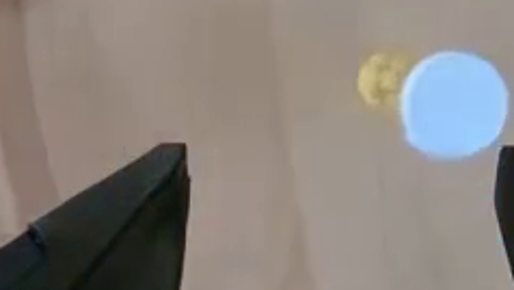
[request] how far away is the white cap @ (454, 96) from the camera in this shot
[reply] I'd estimate 172 millimeters.
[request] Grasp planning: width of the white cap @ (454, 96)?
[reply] I'd say 27 millimeters.
